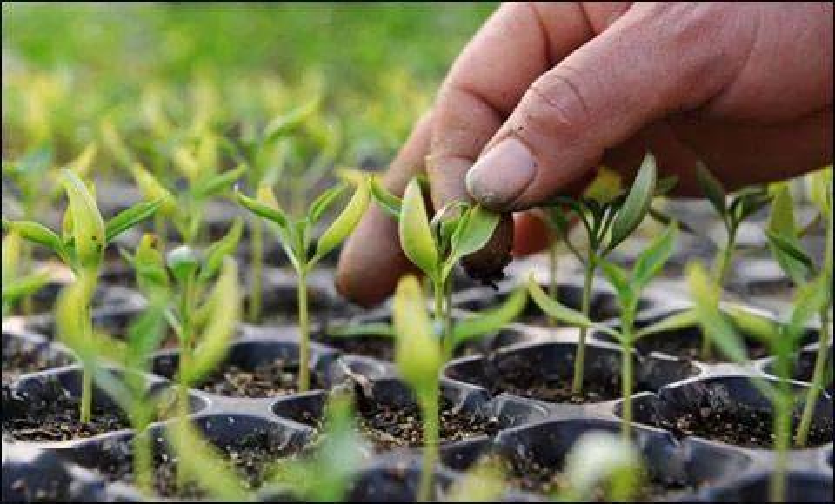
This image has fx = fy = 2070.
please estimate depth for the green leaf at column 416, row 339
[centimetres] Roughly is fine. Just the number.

35

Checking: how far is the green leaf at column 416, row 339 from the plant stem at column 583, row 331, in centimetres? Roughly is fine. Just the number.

12

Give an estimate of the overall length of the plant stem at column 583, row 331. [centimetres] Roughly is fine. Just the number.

3

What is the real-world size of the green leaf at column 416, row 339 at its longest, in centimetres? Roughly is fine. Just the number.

2

